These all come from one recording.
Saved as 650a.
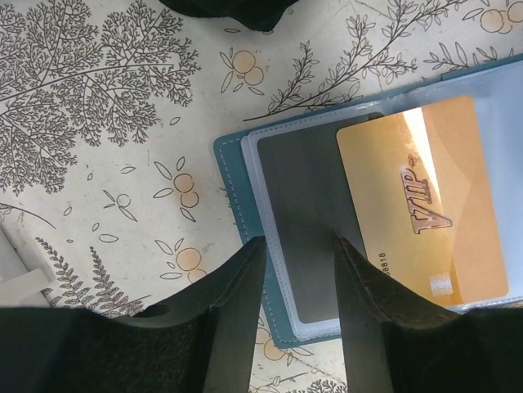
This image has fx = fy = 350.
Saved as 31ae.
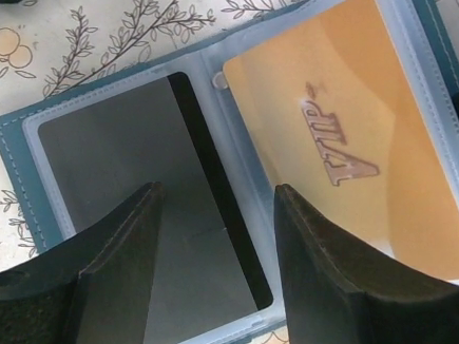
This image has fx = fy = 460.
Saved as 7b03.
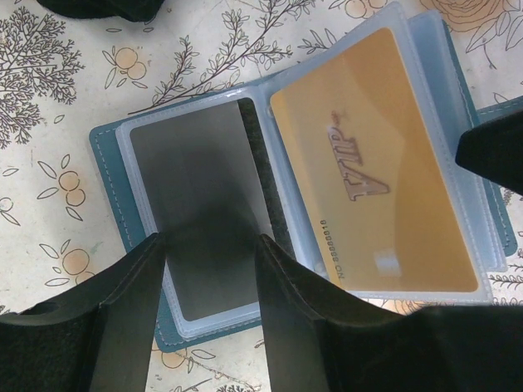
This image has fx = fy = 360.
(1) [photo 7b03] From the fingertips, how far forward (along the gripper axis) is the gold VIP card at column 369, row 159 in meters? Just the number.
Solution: 0.006
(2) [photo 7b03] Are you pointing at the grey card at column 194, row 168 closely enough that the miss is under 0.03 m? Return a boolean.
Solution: True
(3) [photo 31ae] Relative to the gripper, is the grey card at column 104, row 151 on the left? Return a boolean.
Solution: True
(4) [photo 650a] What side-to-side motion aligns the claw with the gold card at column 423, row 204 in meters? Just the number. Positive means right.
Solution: +0.051
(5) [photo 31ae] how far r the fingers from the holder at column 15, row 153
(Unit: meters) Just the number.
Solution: 0.071
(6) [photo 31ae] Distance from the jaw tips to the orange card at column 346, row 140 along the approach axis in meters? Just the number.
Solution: 0.006
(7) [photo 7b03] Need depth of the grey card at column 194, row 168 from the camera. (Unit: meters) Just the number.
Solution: 0.152
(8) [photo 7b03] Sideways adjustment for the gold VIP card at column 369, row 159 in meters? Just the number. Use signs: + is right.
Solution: +0.055
